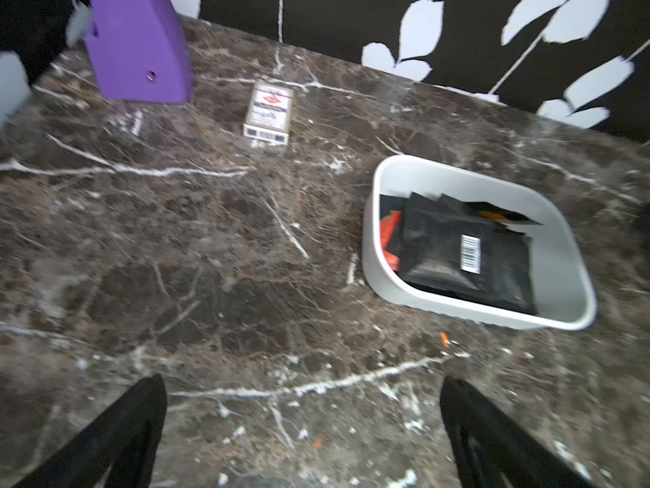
Tell me the distance from the viewpoint to the box at pixel (x=475, y=314). (in millimetres) 285
Tell me the distance from the viewpoint to point (x=600, y=407). (in millimetres) 326
Tell me the distance from the viewpoint to point (x=379, y=284). (in millimetres) 284
Tell me the distance from the viewpoint to point (x=52, y=200). (in millimetres) 265
Tell me the distance from the viewpoint to point (x=71, y=241). (in millimetres) 254
Tell me the distance from the viewpoint to point (x=329, y=407). (in millimetres) 252
